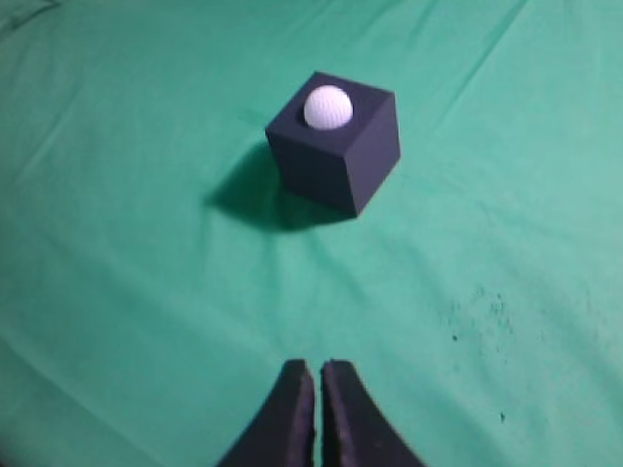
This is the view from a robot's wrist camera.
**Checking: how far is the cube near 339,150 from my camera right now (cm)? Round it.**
45

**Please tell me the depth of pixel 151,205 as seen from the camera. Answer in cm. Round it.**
57

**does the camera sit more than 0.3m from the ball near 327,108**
Yes.

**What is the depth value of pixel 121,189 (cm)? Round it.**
60

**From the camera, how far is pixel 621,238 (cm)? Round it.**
45

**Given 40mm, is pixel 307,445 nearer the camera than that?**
No.

